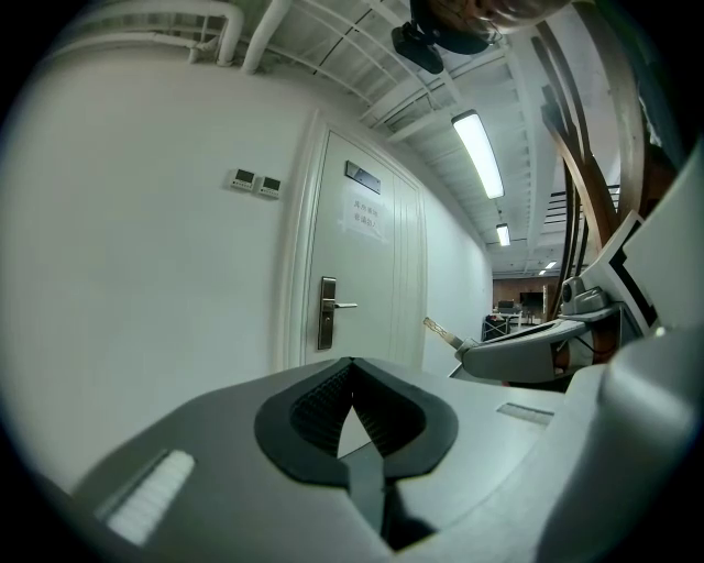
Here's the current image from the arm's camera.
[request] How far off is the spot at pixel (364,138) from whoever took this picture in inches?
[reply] 36
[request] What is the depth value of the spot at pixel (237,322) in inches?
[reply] 20
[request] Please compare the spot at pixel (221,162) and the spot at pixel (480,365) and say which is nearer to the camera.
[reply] spot at pixel (480,365)
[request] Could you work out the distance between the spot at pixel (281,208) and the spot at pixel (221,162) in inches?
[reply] 12
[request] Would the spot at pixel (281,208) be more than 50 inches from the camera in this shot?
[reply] no
